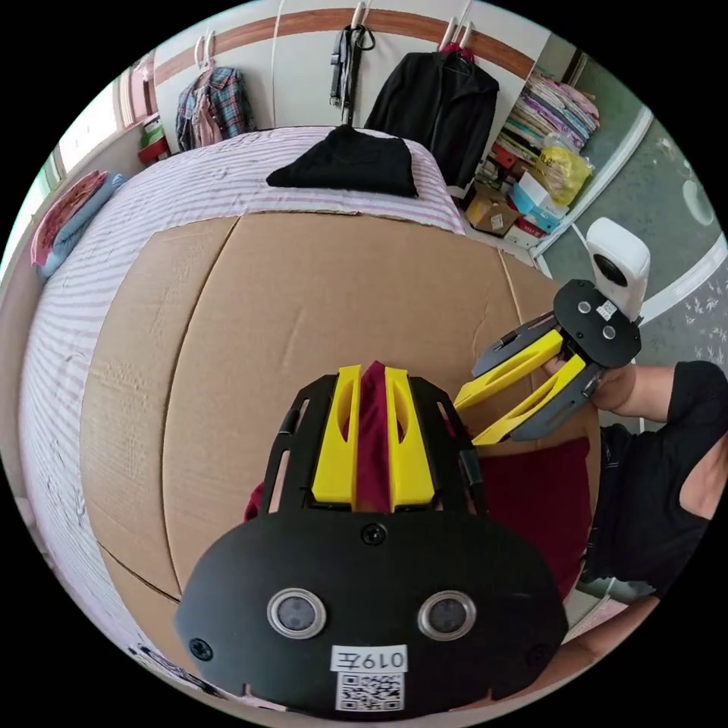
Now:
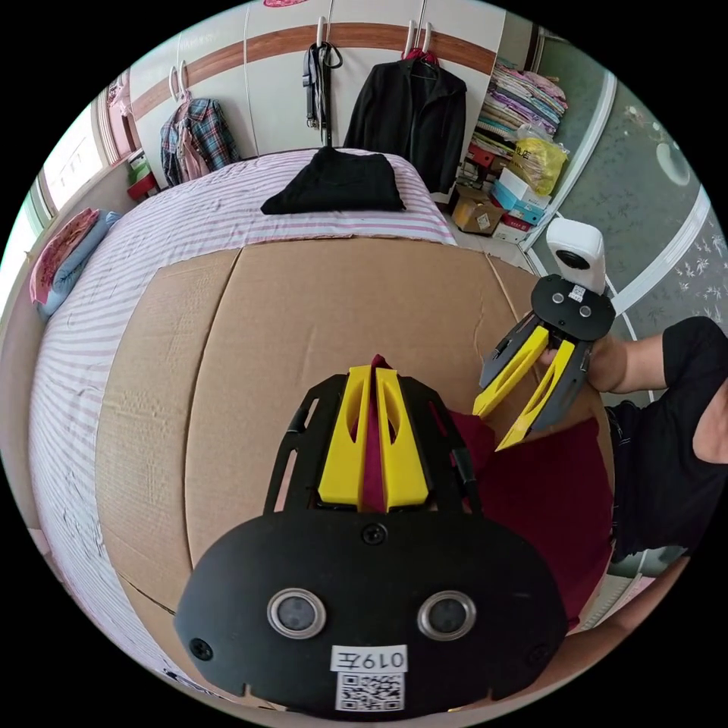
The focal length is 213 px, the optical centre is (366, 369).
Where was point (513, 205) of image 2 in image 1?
[529, 210]
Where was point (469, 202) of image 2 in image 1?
[485, 201]
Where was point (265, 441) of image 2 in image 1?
[241, 425]
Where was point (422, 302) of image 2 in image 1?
[423, 294]
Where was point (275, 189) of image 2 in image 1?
[284, 162]
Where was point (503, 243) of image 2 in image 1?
[514, 245]
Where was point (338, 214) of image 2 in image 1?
[346, 192]
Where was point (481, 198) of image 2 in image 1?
[497, 198]
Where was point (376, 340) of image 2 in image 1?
[367, 330]
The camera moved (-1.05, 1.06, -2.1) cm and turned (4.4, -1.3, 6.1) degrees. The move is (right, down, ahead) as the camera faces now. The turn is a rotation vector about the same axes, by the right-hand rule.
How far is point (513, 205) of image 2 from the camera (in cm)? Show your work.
Match in image 1: (529, 210)
Lens distortion: too large to triangulate
Estimated depth ≈ 129.6 cm
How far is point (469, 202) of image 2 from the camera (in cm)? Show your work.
Match in image 1: (485, 201)
Lens distortion: too large to triangulate
Estimated depth ≈ 140.8 cm
